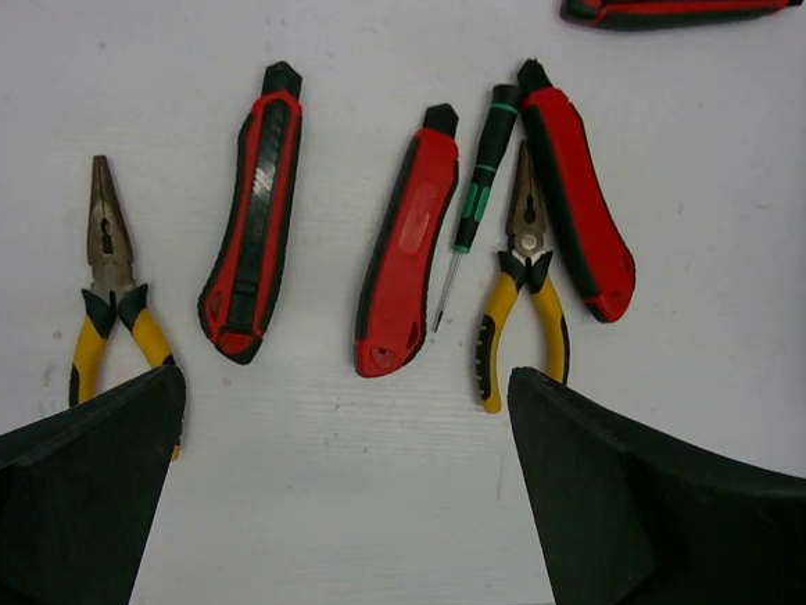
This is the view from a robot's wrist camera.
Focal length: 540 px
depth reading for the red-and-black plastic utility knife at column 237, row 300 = 28 cm
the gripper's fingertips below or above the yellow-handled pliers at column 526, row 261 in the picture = below
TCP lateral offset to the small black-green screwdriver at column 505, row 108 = 9 cm to the right
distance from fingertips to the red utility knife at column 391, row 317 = 15 cm
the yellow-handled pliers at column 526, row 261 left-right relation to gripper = right
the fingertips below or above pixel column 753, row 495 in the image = above
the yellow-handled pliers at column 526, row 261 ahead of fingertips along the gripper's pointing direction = 15 cm
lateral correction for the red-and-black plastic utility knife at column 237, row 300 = left
